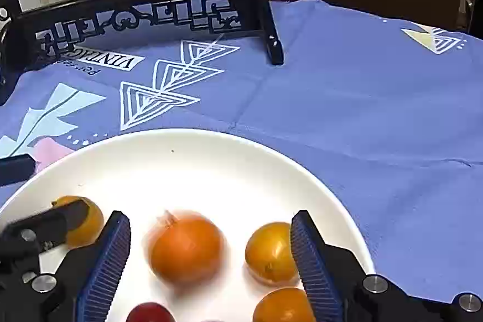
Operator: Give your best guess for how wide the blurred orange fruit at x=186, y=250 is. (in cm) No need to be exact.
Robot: 4 cm.
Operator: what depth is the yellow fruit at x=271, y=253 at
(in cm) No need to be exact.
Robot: 17 cm.
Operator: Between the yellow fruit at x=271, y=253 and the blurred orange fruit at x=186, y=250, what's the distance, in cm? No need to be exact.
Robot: 4 cm.
